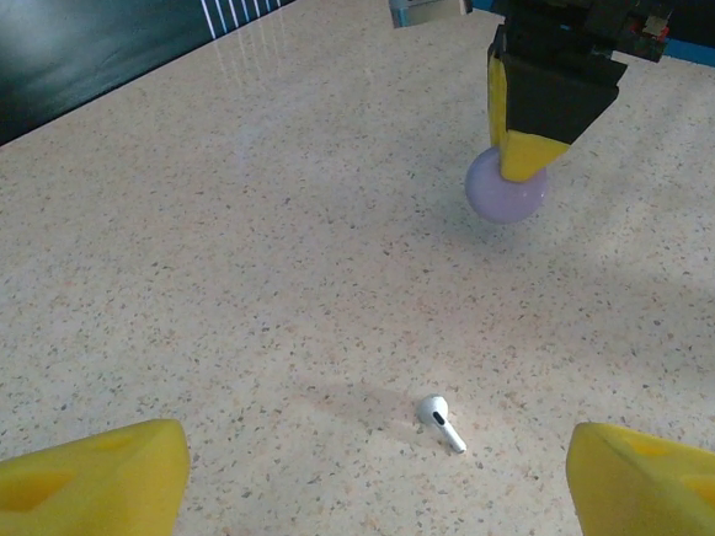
I'd like the distance from the camera to pixel [321, 207]. In cm, please.
37.3

Report the depth value at pixel [601, 327]. In cm, please.
28.4

What's the distance to pixel [64, 239] from the camera position in cm?
37.1

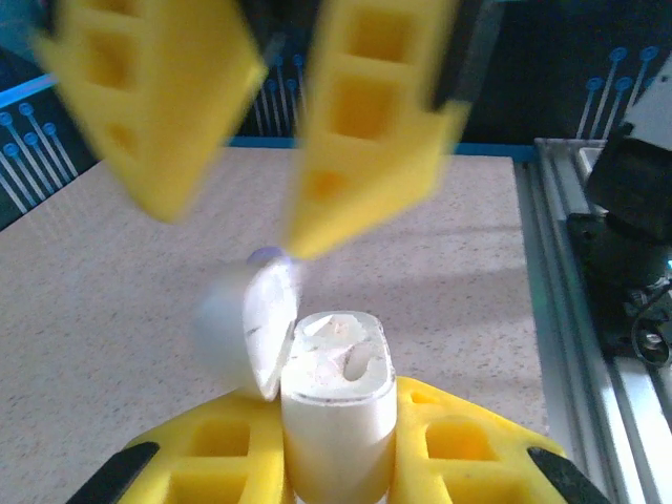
I'd like the distance from the camera to pixel [81, 468]. In cm, please.
30.8

Report the depth value at pixel [539, 132]. In cm, please.
64.0

What's the distance to pixel [81, 477] from the camera position in cm?
30.3

